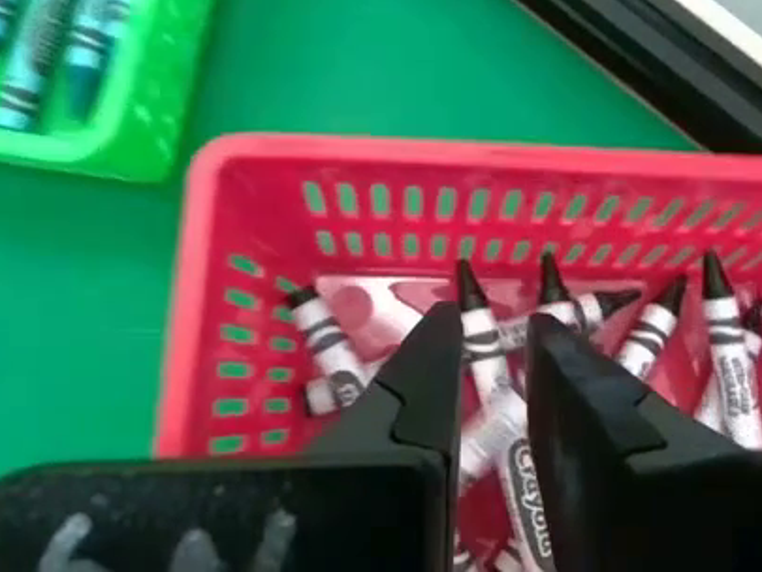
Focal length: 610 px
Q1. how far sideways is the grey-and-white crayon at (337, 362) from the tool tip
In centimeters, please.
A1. Left by 3 centimeters.

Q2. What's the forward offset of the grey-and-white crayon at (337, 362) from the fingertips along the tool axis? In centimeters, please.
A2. 3 centimeters.

